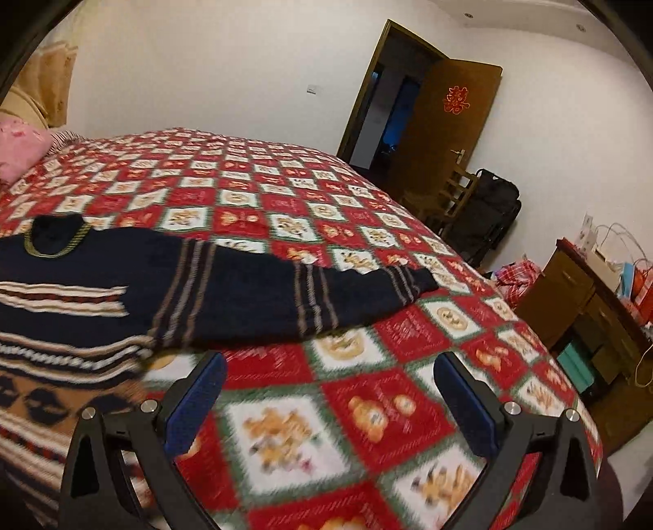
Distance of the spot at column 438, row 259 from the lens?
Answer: 21.2 in.
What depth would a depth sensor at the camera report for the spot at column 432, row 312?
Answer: 13.8 in.
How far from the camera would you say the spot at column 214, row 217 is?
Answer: 15.1 in.
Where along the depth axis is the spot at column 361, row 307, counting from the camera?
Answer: 12.2 in.
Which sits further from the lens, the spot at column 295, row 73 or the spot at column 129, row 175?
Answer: The spot at column 295, row 73.
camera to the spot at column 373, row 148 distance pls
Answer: 152.5 in.
